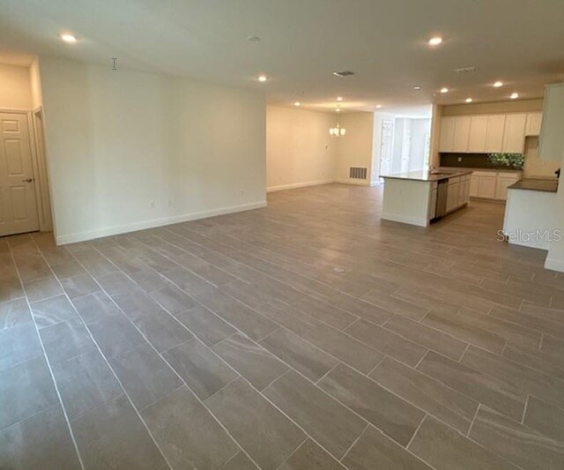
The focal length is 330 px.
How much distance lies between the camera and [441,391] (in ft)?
7.15

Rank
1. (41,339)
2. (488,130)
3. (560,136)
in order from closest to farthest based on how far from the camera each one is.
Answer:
(41,339) < (560,136) < (488,130)

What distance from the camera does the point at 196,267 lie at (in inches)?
171

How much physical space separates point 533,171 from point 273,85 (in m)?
7.24

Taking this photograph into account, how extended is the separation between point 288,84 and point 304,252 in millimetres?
3666

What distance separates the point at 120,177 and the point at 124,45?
91.1 inches

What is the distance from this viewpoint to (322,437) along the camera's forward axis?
183cm

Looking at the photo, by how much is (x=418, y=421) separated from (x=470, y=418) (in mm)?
321

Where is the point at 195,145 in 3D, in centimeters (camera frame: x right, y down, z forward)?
(-177, -181, 680)

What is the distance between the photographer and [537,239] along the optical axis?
534 centimetres

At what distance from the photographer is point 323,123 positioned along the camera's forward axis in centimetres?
1249

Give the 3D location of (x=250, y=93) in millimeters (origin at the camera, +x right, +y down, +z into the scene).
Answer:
(-707, -3205, 7543)

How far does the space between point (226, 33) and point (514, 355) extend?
4121mm

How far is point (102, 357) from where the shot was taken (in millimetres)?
2535

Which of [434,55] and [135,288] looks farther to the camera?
[434,55]

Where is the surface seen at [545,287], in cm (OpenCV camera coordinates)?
(304, 60, 384)

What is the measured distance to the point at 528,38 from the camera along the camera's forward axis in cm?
371

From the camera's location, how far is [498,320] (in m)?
3.09

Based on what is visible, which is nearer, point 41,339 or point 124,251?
point 41,339

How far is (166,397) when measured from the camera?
2.13 meters

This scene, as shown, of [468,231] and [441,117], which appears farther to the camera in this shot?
[441,117]

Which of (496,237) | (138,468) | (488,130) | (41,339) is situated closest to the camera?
(138,468)

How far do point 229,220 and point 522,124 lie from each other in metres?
7.80
